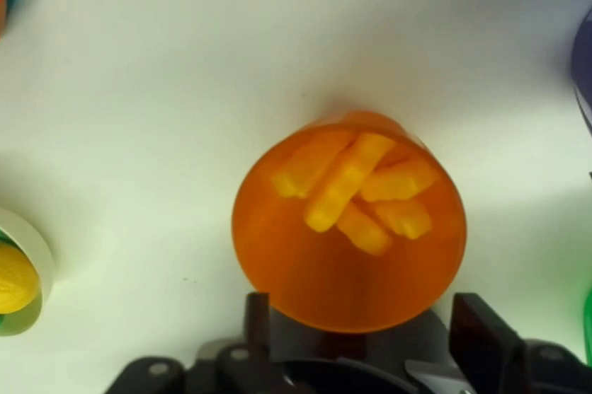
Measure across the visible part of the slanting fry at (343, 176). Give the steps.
Real size ~ 1.5 cm
Endpoints: (330, 167), (359, 189)
Size in the image = sqrt((359 - 330)**2 + (189 - 167)**2) = 36 px
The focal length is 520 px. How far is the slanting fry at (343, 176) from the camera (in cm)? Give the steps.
Distance = focal length * real size / size in the image = 520 * 1.5 / 36 = 21.7 cm
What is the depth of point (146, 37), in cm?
23.9
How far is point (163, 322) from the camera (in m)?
0.321
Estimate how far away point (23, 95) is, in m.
0.267
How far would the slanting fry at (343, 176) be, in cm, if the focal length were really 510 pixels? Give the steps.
Distance = focal length * real size / size in the image = 510 * 1.5 / 36 = 21.2 cm
